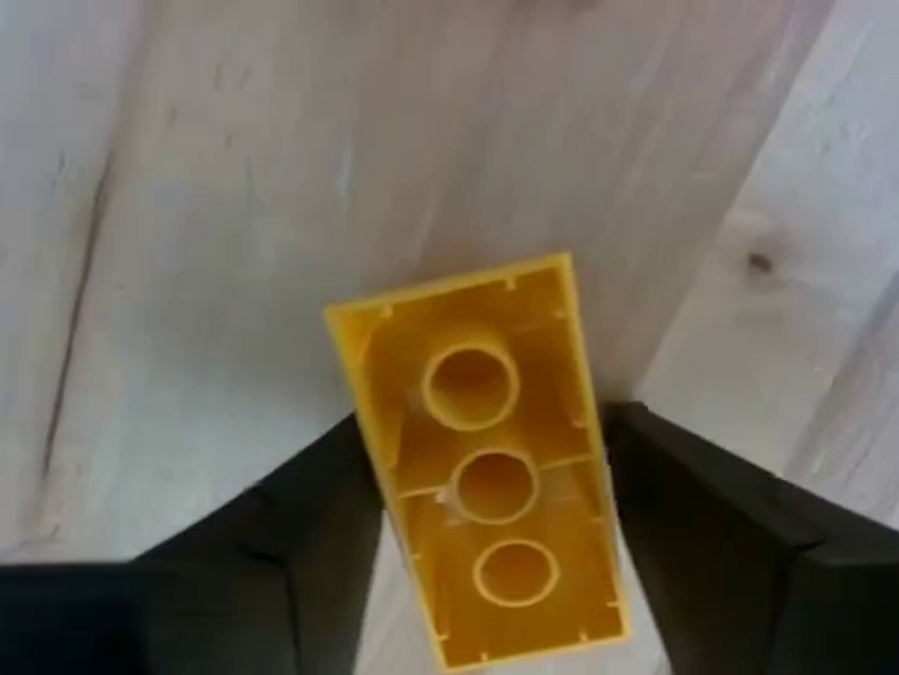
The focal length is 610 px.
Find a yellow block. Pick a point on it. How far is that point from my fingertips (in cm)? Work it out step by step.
Where the fingertips would meet: at (509, 438), depth ≈ 10.9 cm
Yellow block: at (463, 355), depth ≈ 8.4 cm
Ahead = object depth - fingertip depth = 8.4 - 10.9 = -2.5 cm
Right of the fingertips ≈ -0.9 cm
Down from the fingertips ≈ -1.6 cm
Total distance = sqrt(ahead^2 + right^2 + down^2) = sqrt((-2.5)^2 + (-0.9)^2 + (-1.6)^2) = 3.1 cm
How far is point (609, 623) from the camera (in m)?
0.09
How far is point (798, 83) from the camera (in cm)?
8.6
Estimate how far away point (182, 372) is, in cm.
10.0
